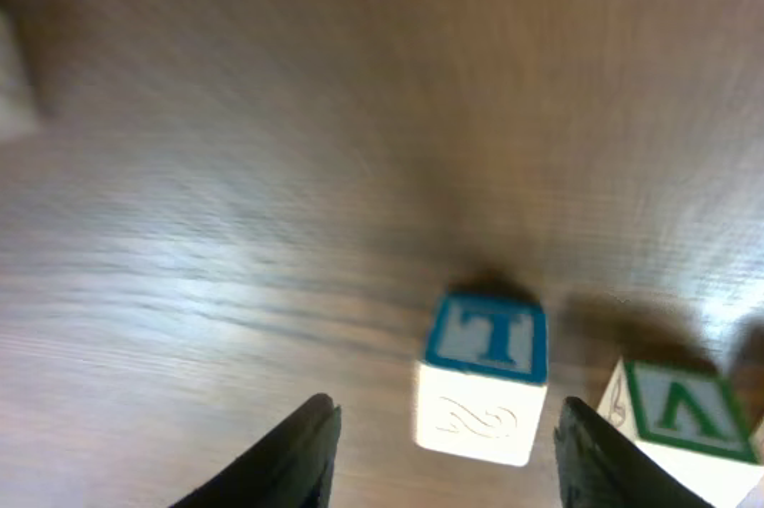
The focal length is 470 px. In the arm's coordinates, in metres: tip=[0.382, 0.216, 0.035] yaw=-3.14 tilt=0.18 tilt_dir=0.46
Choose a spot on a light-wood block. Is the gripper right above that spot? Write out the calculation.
Light-wood block: at (481, 367)
Going straight down, the gripper lands at: (455, 367)
Gap right in the image ≈ 0.006 m
Gap up in the image ≈ 0.001 m
Image right, in the arm's axes = (cos(yaw), sin(yaw)) = (cos(-3.14), sin(-3.14)) = (-1.000, -0.002)
Image up, in the arm's axes = (-sin(yaw), cos(yaw)) = (0.002, -1.000)
Move = gap right · image right + gap up · image up = 0.006 · (-1.000, -0.002) + 0.001 · (0.002, -1.000) = (-0.006, -0.001) m
Target = tip + move = (0.382, 0.216) + (-0.006, -0.001) = (0.376, 0.215) m
Length of the move = √((-0.006)² + (-0.001)²) = 0.006 m
Lined up (within 0.02 m)? 0.006 < 0.02, so yes
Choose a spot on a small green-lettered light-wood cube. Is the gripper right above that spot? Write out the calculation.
Small green-lettered light-wood cube: at (669, 407)
Going straight down, the gripper lands at: (455, 367)
Gap right in the image ≈ 0.054 m
Gap up in the image ≈ -0.016 m
Image right, in the arm's axes = (cos(yaw), sin(yaw)) = (cos(-3.14), sin(-3.14)) = (-1.000, -0.002)
Image up, in the arm's axes = (-sin(yaw), cos(yaw)) = (0.002, -1.000)
Move = gap right · image right + gap up · image up = 0.054 · (-1.000, -0.002) + (-0.016) · (0.002, -1.000) = (-0.054, 0.016) m
Target = tip + move = (0.382, 0.216) + (-0.054, 0.016) = (0.328, 0.232) m
Length of the move = √((-0.054)² + 0.016²) = 0.056 m
Lined up (within 0.02 m)? 0.056 ≥ 0.02, so no
